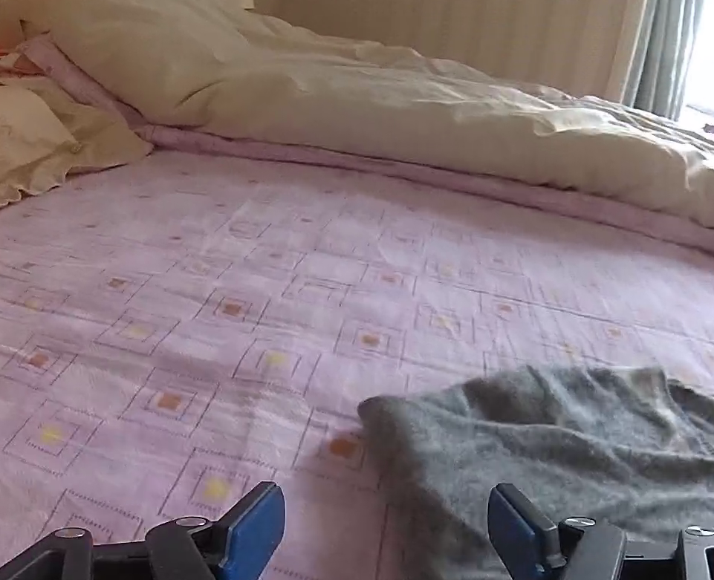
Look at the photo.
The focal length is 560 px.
Relative to the camera, the spot at pixel column 680, row 5 sits at a depth of 1835 millimetres.
Straight-line distance, the spot at pixel column 542, row 59 to the spot at pixel column 337, row 133: 1620 millimetres.
Relative to the camera, the spot at pixel column 528, row 347 is deeper than the spot at pixel column 166, row 400 by 85 millimetres.
In camera coordinates, the pink bed at column 171, row 290 has a depth of 323 millimetres.
The depth of the spot at pixel column 542, row 59 is 1878 millimetres.
Seen from the camera, the spot at pixel column 350, row 215 lies further off than the spot at pixel column 357, row 409 by about 238 millimetres.
The spot at pixel column 337, row 133 appears at a camera distance of 603 millimetres.
